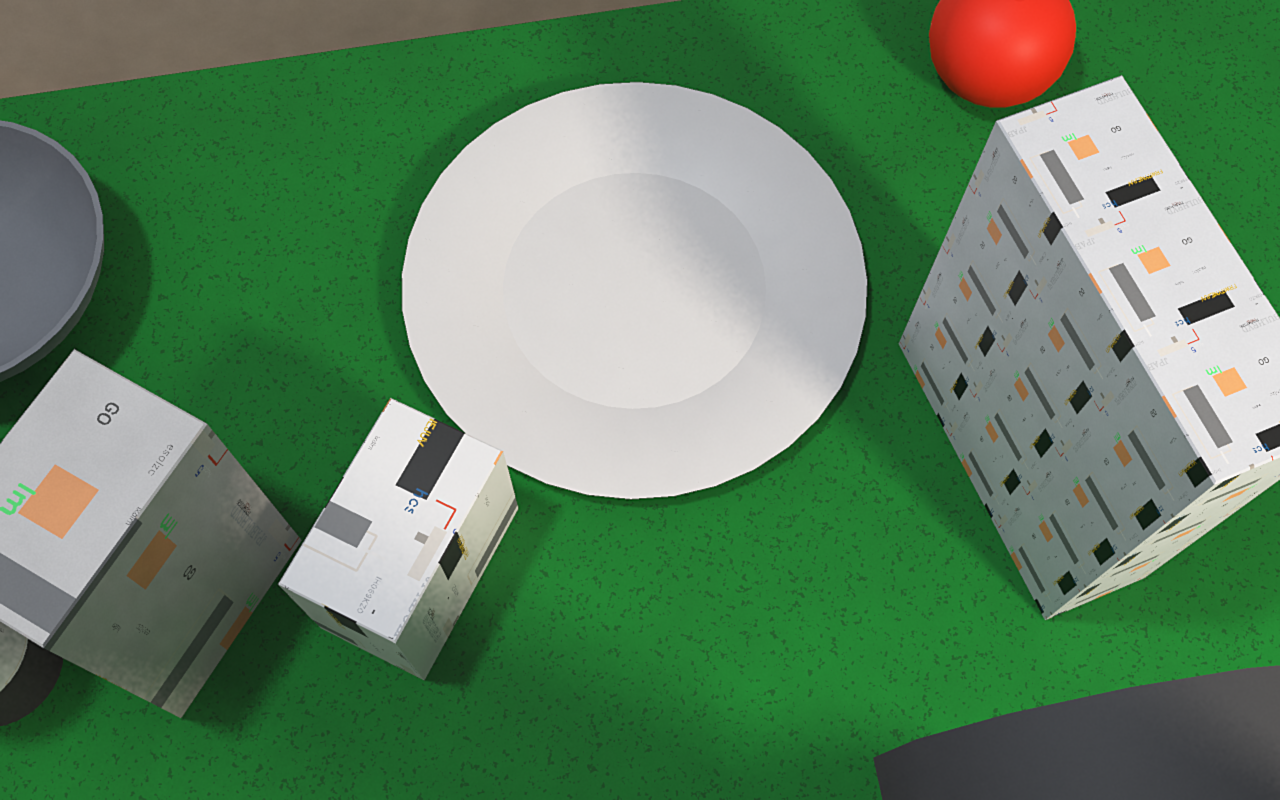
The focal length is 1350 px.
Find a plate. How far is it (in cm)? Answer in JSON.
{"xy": [634, 290], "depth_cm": 69.3}
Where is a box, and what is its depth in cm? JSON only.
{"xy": [130, 535], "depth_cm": 49.0}
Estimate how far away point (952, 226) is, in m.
0.572
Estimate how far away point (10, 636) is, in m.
0.572
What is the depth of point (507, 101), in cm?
74.1
